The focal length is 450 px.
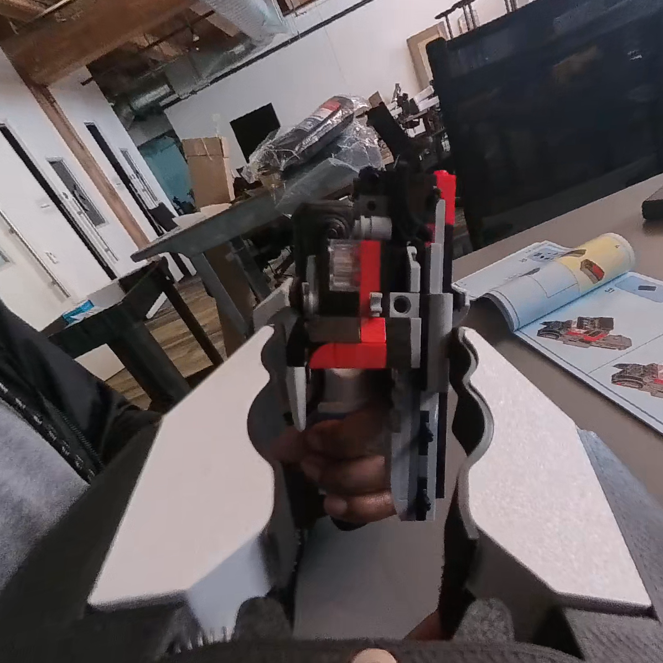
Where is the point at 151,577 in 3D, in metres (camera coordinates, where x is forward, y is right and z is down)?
(0.064, -0.025, 0.036)

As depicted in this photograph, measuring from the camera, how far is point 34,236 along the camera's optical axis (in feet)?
14.52

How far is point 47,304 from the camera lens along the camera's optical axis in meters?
4.11

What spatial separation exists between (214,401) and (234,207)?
1910 mm

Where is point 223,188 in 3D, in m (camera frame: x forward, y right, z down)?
(2.643, -0.577, -0.775)

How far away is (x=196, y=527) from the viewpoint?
0.07m

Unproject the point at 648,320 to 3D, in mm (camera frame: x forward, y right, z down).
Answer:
(330, 252, -8)

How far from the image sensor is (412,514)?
0.15m

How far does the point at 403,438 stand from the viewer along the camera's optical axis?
0.483ft

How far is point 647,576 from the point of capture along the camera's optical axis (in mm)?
58

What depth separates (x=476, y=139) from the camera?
0.96 metres

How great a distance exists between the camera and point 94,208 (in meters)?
5.45

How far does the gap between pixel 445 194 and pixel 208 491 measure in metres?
0.11

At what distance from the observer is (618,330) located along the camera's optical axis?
336 mm

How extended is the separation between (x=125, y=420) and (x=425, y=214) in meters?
0.37
